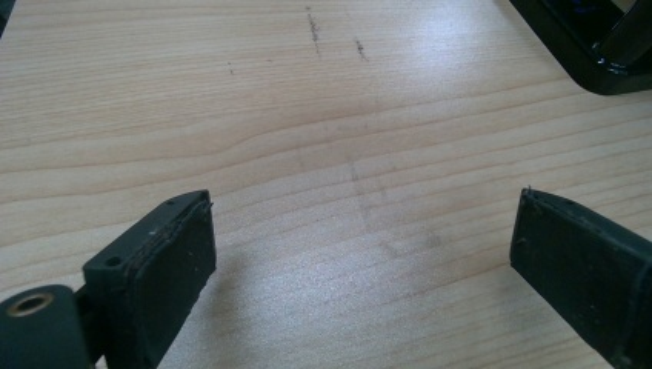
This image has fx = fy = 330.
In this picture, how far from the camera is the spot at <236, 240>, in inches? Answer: I'd estimate 5 inches.
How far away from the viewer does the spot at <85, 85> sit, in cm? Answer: I'd estimate 15 centimeters.
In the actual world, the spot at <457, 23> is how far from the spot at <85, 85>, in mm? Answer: They're about 187 millimeters apart.
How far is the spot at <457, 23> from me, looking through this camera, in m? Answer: About 0.18 meters from the camera.
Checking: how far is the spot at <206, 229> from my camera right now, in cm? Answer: Around 8 centimeters.
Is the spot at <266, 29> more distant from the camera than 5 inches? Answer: yes
